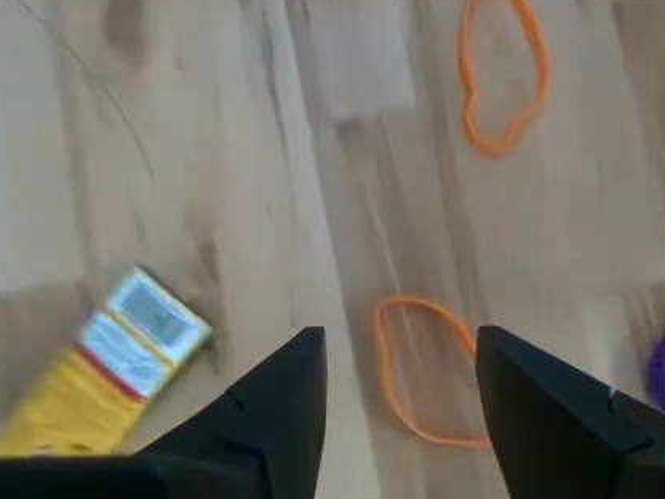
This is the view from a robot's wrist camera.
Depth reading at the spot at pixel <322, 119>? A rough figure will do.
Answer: Roughly 0.21 m.
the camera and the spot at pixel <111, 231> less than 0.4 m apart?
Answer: yes
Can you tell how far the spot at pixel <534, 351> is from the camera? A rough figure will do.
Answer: It's roughly 0.09 m from the lens.
